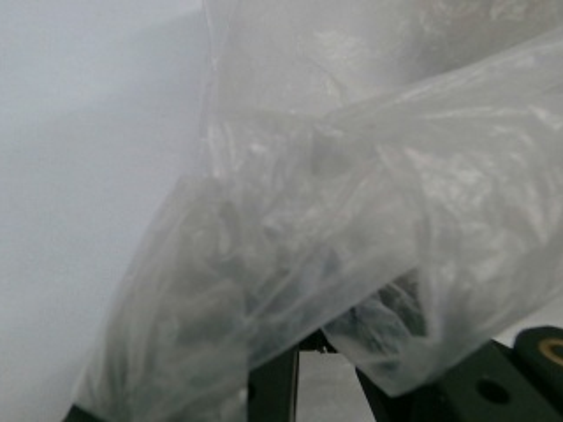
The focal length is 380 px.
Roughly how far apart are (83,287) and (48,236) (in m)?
0.016

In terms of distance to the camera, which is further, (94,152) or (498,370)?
(94,152)

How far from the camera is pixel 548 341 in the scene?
0.059 m

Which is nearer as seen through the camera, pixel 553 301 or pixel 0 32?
pixel 0 32

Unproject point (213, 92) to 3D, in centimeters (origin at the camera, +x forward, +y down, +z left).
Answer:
(9.8, -3.1, 1.8)

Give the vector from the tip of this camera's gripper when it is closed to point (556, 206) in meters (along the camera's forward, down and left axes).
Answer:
(0.035, -0.004, -0.098)

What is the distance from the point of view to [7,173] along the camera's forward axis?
96mm

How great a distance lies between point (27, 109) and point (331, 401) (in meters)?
0.109

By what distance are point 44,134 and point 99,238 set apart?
0.106 ft

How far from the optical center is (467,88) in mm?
141

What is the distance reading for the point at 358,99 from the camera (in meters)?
0.119

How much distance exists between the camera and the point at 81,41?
0.361 ft

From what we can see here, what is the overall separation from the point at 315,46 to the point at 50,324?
0.107m

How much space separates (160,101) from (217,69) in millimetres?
22

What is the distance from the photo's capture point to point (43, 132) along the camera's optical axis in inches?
3.98

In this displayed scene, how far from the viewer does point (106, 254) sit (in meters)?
0.099

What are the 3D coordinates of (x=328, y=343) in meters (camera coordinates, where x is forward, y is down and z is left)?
(0.077, 0.027, -0.009)

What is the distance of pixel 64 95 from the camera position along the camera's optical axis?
0.105 m

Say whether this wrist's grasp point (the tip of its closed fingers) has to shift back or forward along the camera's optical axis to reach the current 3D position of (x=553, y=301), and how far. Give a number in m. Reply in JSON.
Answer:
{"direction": "forward", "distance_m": 0.024}

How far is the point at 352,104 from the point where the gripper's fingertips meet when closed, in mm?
38

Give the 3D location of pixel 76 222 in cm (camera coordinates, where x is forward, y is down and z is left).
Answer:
(9.9, 0.3, 5.4)

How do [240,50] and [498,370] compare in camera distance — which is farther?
[240,50]

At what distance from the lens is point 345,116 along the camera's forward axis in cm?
11.4

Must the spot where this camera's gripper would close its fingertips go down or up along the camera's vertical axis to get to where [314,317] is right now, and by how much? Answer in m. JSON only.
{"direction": "down", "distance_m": 0.020}

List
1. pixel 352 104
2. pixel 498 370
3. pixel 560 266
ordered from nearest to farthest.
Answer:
1. pixel 498 370
2. pixel 352 104
3. pixel 560 266

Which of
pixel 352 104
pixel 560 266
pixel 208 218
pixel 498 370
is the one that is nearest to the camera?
pixel 498 370
